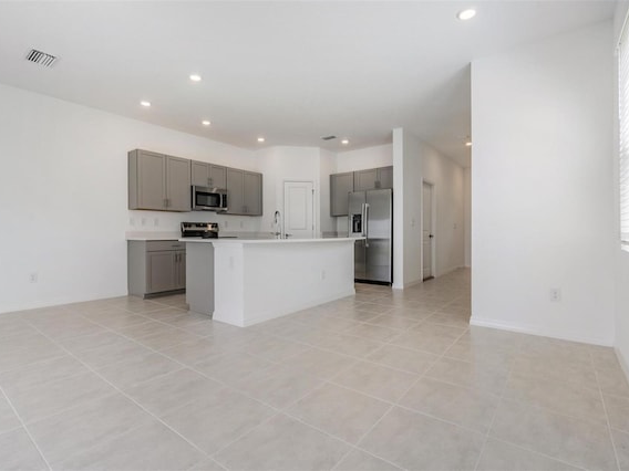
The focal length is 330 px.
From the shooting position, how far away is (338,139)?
659cm

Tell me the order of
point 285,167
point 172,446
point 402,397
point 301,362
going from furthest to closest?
point 285,167 → point 301,362 → point 402,397 → point 172,446

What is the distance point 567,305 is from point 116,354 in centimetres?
402

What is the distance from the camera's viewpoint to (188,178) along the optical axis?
5.67 metres

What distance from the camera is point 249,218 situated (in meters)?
7.21

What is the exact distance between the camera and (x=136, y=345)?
2837mm

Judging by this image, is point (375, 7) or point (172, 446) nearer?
point (172, 446)

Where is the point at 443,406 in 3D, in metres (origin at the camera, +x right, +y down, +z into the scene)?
(0.74, 0.99, 1.90)

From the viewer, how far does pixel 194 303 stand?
403 centimetres

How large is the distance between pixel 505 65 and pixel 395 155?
266 cm

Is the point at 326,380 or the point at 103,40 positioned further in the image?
the point at 103,40

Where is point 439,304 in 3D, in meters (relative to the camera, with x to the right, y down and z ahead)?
(1.73, 0.96, 4.59)

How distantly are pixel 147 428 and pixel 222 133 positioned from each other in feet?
17.5

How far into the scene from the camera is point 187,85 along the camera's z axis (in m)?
4.02

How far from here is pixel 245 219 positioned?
280 inches

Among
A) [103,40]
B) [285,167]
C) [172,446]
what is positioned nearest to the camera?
[172,446]

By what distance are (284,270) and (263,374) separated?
178 cm

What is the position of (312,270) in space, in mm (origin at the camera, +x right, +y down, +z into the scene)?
(-30, 476, 4440)

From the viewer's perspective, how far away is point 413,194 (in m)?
6.32

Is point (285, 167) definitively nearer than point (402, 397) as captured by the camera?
No

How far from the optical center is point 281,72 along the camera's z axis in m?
3.73

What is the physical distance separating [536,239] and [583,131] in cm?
104

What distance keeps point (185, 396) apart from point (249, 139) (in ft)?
17.7
